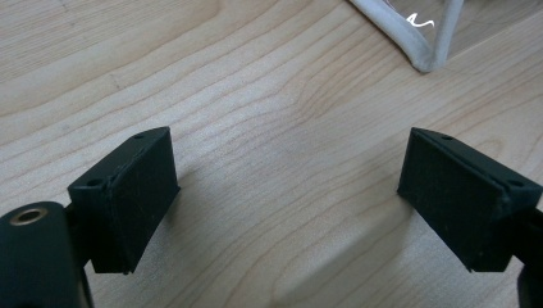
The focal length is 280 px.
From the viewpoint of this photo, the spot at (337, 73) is 12.5 cm away.
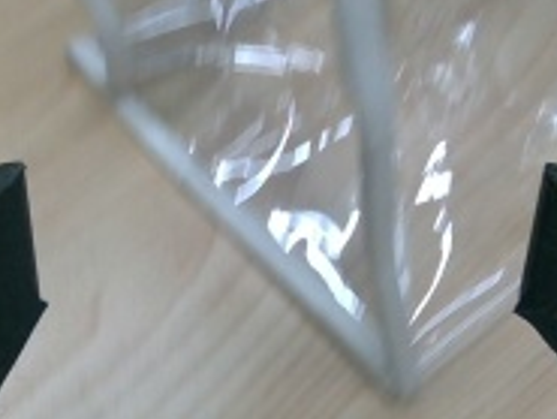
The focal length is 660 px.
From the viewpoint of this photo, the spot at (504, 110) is 26.6 cm away.
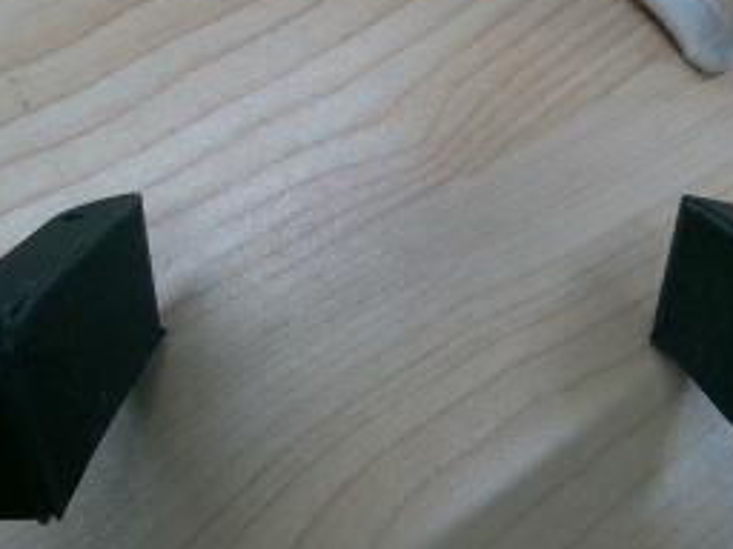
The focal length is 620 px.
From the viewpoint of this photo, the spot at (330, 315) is 10.4 cm away.
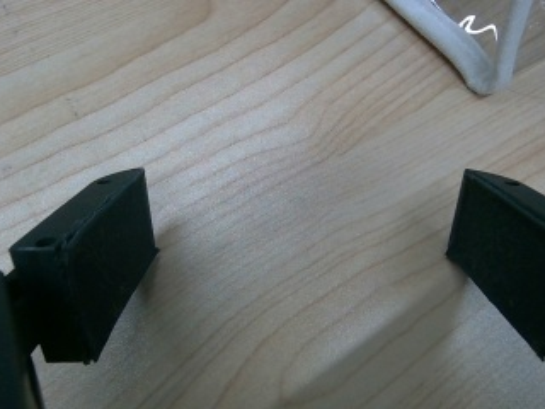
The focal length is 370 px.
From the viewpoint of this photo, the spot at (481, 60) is 12.6 cm away.
